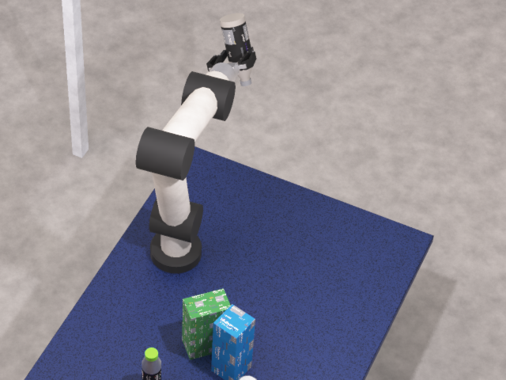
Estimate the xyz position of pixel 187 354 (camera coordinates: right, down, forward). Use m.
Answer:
(-0.158, 0.397, 3.520)

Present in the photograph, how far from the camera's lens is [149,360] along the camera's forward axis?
132.12 inches

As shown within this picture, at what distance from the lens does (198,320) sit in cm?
339.8

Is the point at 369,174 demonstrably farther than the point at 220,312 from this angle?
Yes

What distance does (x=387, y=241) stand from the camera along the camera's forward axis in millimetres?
3781

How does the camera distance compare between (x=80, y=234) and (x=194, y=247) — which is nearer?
(x=194, y=247)

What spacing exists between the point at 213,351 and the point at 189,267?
314 millimetres

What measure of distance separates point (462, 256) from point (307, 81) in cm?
88.1

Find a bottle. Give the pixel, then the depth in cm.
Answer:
(236, 42), 380.2 cm

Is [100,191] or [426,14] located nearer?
[100,191]

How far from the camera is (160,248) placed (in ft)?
12.09

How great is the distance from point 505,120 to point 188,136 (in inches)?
73.60

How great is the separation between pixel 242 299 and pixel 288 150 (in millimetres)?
1237

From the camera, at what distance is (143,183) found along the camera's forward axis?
15.328 ft

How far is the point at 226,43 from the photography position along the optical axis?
3817mm

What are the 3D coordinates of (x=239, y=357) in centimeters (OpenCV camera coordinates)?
(-3.1, 39.1, 340.3)

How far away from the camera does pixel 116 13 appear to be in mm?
5191

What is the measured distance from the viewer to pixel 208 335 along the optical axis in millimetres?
3458
